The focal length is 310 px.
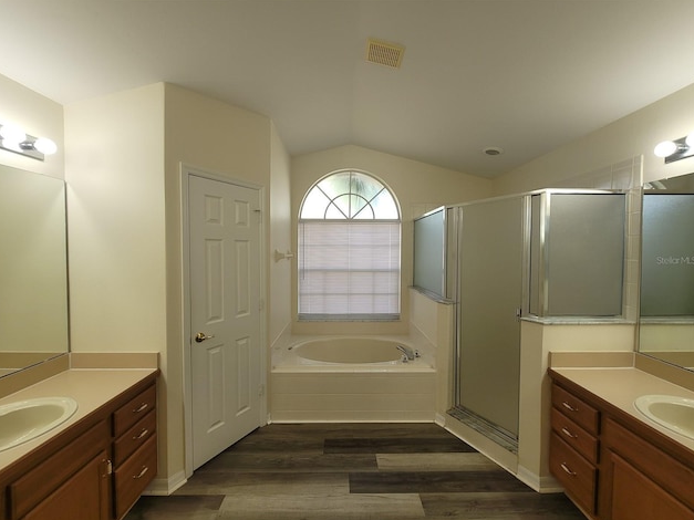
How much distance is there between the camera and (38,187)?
171cm

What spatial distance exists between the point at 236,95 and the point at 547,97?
6.82 ft

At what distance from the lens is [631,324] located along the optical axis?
1971mm

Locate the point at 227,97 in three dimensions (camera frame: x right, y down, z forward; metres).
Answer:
(-0.85, -1.15, 2.18)

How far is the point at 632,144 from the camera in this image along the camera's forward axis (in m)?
1.95

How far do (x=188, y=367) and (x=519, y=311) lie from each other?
2282 mm

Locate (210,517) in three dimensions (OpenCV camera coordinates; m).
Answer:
(-0.78, 1.47, 1.75)

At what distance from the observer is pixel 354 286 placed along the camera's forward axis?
3.93 metres

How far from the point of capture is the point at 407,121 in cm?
279

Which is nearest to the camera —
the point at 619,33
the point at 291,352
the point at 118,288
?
the point at 619,33

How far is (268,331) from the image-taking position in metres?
2.65

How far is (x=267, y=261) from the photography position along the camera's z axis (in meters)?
2.62

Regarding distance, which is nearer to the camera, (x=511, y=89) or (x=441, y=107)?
(x=511, y=89)

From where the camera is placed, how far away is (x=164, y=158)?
1.86 metres

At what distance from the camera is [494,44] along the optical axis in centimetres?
165

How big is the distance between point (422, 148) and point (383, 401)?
260 cm

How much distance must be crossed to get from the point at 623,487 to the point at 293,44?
111 inches

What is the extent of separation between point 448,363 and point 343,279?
5.53ft

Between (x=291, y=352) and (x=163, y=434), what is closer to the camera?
(x=163, y=434)

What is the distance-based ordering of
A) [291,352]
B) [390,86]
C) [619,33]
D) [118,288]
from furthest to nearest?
[291,352] > [390,86] > [118,288] > [619,33]

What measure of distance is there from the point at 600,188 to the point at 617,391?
1326mm

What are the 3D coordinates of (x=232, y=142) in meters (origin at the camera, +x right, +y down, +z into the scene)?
(-0.85, -0.87, 2.28)

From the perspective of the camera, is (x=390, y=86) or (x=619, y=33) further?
(x=390, y=86)
